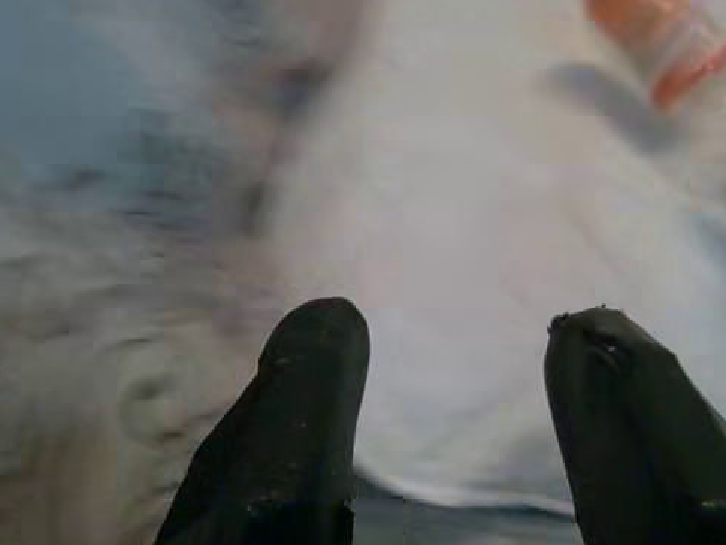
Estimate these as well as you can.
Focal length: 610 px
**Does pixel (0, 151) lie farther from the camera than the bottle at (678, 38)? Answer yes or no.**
No

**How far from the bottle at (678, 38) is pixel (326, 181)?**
~21.7 cm

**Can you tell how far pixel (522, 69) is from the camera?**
~43.1 cm

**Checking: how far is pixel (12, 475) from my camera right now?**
~14.9 cm

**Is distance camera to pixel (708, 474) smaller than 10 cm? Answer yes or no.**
Yes

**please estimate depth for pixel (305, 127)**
~42.0 cm

